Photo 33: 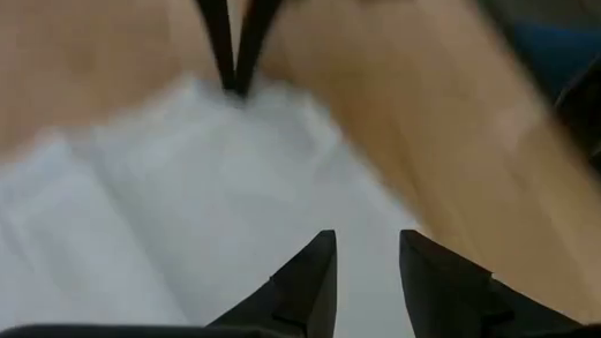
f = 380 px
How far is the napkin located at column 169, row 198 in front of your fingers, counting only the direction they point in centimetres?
Approx. 8.4 cm.

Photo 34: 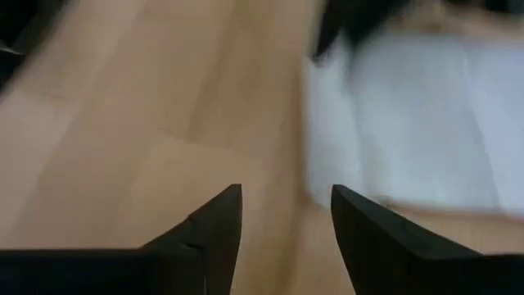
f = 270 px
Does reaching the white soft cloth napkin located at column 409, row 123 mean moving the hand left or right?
Right.

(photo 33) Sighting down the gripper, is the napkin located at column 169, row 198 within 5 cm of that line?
No.

